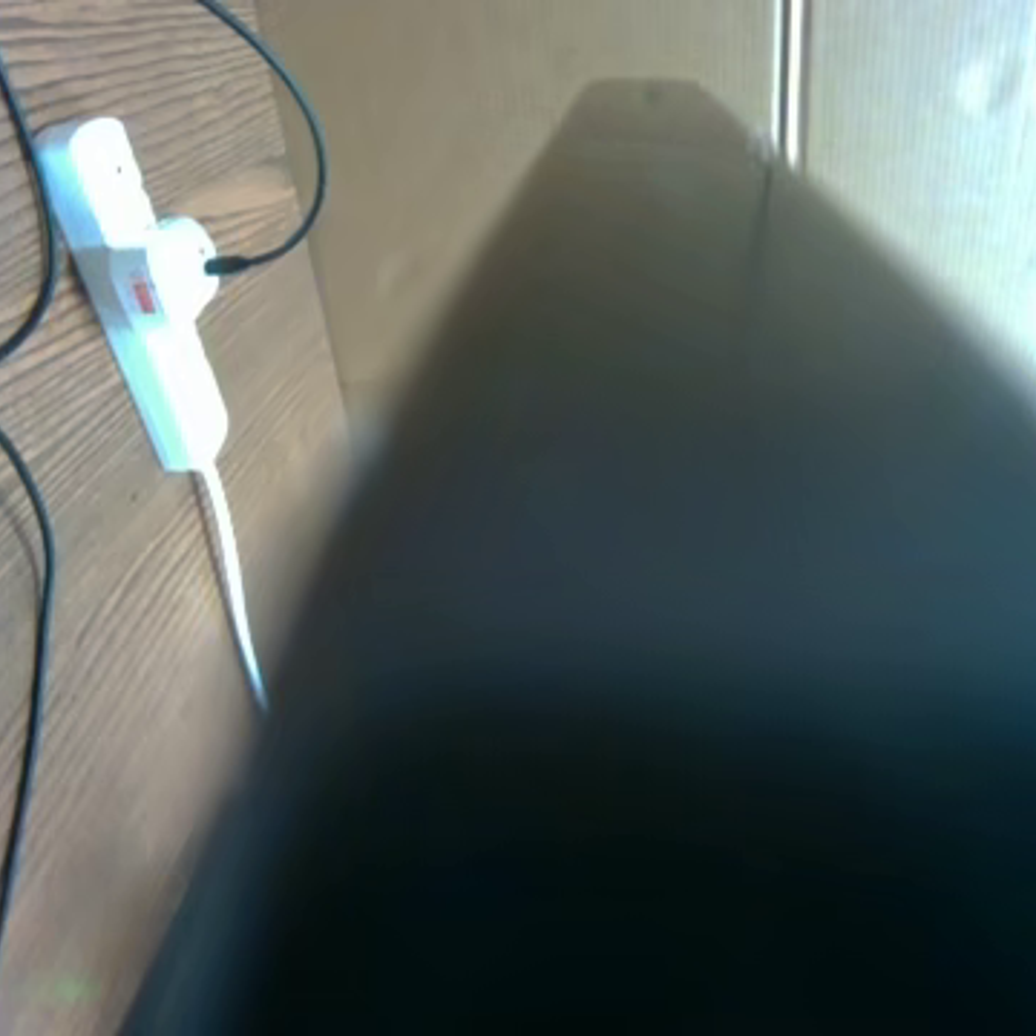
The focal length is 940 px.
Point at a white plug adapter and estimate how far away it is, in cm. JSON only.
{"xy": [142, 254], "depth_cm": 49.1}
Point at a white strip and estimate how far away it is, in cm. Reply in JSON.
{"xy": [205, 473], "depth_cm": 62.5}
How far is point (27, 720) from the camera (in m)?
0.449
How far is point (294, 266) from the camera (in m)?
0.820
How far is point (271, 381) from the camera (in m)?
0.759
